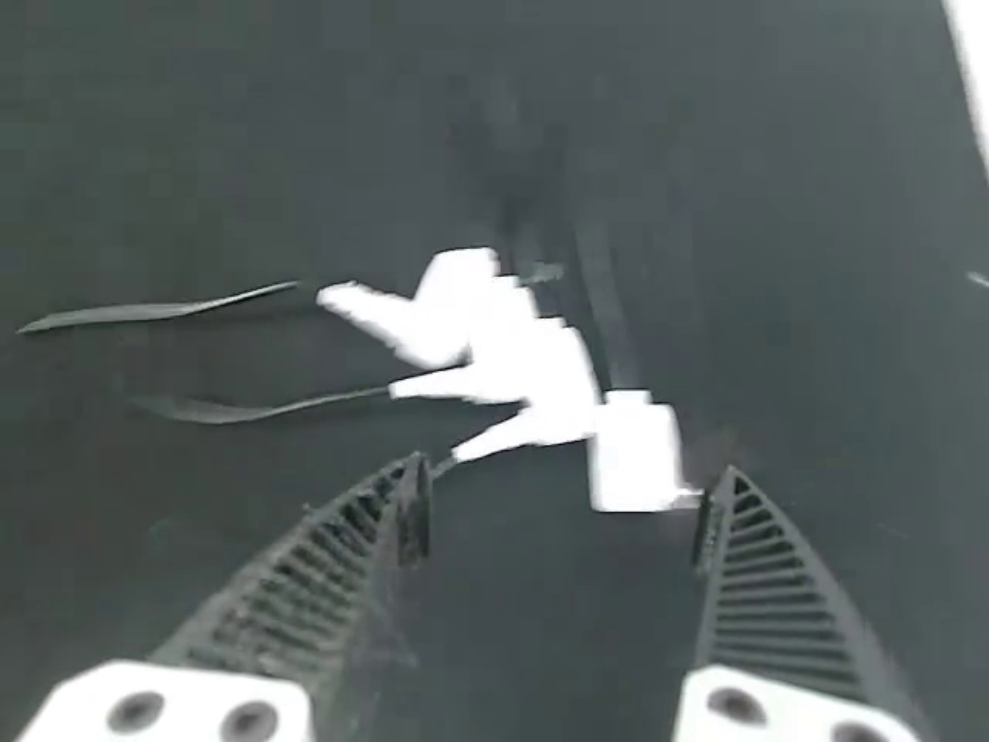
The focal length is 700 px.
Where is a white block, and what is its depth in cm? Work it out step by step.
Pixel: (634, 449)
Edges: (644, 391), (644, 510)
Size in pixels = 510 - 391 = 119 px
True size ~ 5.5 cm
Distance = focal length * true size / size in pixels = 700 * 5.5 / 119 = 32.4 cm
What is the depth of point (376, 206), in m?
0.325
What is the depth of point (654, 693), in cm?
31.5
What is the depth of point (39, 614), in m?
0.277
